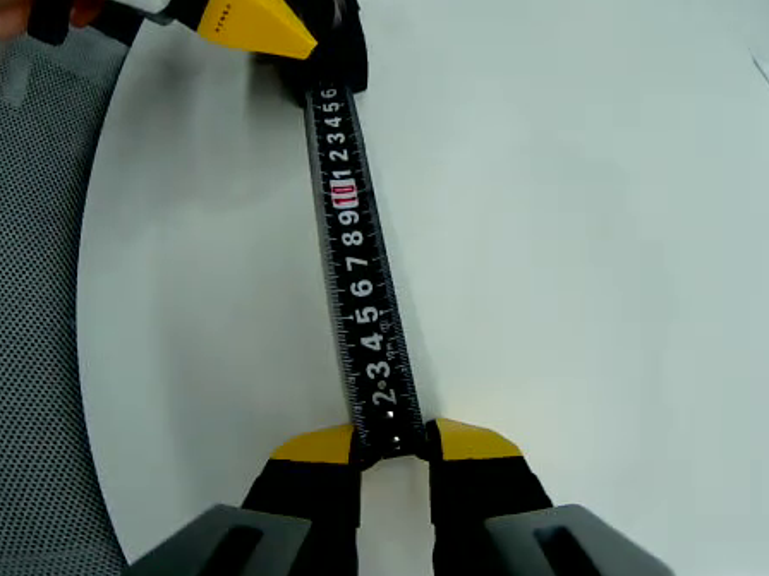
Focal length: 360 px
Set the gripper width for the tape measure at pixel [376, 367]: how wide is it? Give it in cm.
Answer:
2.3cm
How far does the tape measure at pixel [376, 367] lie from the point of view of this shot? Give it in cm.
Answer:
11.8cm
